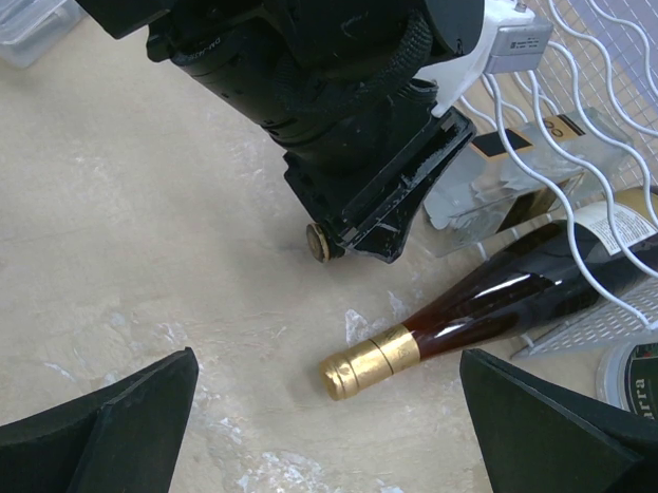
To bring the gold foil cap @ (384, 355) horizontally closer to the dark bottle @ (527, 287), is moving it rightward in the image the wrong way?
no
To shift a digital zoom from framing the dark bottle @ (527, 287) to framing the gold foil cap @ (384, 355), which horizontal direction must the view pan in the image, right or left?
left
